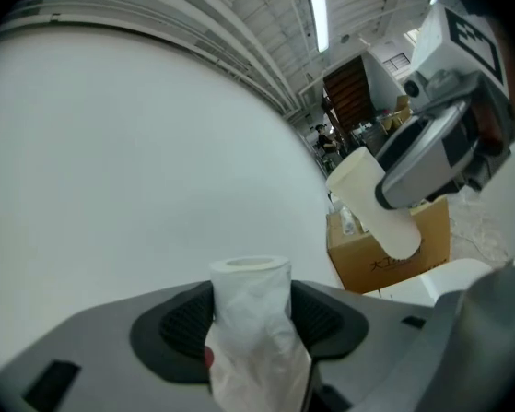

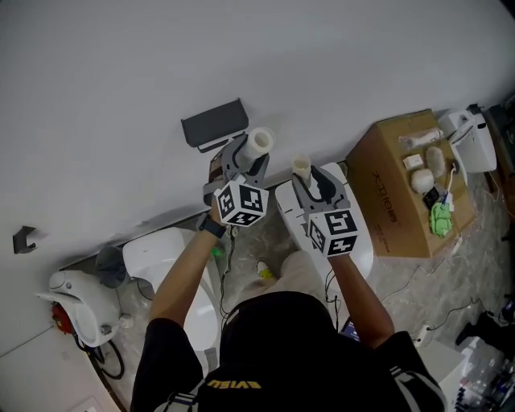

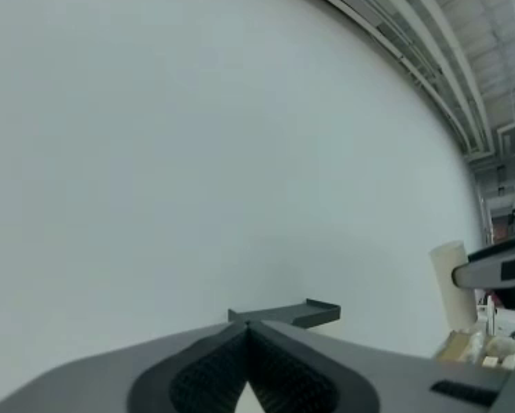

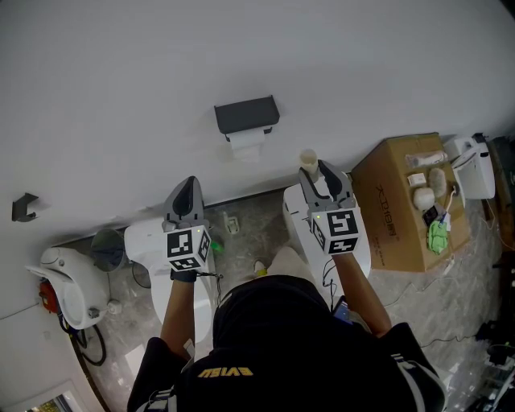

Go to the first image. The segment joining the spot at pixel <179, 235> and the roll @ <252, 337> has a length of twenty-one centimetres.
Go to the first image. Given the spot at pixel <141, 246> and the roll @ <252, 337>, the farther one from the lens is the spot at pixel <141, 246>.
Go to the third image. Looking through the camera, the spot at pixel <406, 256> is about sixty-four centimetres away.
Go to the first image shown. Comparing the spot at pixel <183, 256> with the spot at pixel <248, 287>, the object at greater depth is the spot at pixel <183, 256>.
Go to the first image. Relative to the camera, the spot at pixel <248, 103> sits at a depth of one hundred seventeen centimetres.
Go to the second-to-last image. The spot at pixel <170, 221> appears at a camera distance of thirty centimetres.
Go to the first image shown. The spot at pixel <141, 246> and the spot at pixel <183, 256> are seven centimetres apart.
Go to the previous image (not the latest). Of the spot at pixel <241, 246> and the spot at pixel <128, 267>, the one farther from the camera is the spot at pixel <241, 246>.
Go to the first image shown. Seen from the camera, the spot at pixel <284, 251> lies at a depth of forty-four centimetres.
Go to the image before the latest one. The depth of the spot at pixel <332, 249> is forty-five centimetres.
